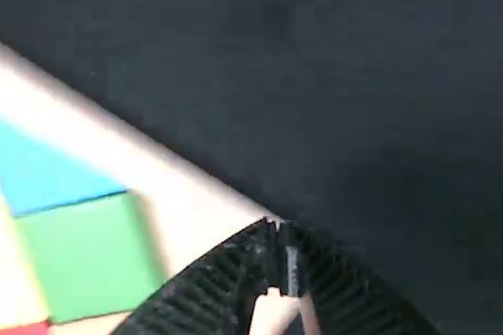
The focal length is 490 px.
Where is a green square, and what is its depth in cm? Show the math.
Pixel: (91, 251)
Edge pixels: (38, 277), (149, 237)
Apparent size = √((149 - 38)² + (277 - 237)²) = 118 px
True size ≈ 3.6 cm
Depth = focal length × true size / apparent size = 490 × 3.6 / 118 = 14.9 cm
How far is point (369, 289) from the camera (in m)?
0.104
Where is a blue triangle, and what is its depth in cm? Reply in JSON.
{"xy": [39, 177], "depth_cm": 13.7}
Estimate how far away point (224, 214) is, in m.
0.145
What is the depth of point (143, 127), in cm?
13.7
